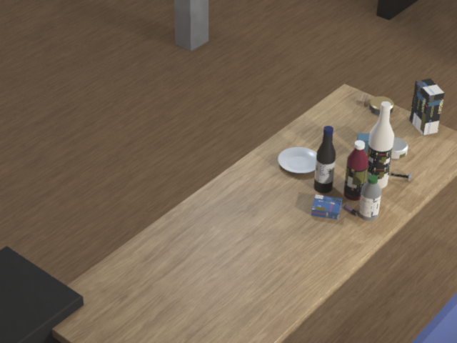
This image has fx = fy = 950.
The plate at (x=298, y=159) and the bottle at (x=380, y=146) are 32 centimetres apart.
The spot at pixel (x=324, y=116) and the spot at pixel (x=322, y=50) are 211 centimetres apart.
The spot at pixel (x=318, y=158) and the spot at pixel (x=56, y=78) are 253 centimetres apart.
